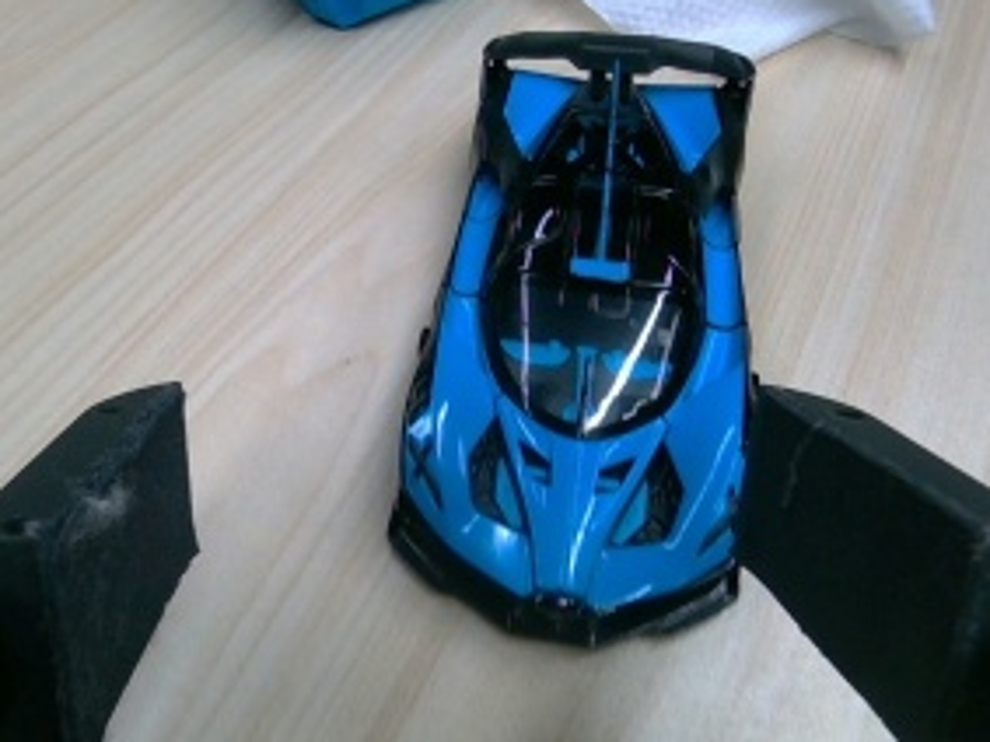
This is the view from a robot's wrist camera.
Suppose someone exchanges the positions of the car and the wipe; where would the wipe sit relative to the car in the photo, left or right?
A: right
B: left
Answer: B: left
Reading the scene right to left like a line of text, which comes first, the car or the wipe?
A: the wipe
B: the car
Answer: A: the wipe
